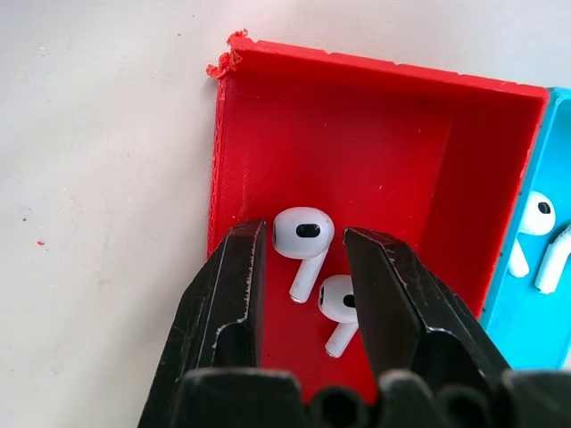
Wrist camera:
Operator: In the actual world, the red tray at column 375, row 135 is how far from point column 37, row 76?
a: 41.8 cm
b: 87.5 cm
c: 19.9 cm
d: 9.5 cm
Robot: d
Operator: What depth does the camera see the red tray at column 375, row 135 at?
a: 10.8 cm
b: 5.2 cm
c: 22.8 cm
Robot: a
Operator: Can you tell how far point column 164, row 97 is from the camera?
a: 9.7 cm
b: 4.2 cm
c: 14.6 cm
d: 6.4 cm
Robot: a
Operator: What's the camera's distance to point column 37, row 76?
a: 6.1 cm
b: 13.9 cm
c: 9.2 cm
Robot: c
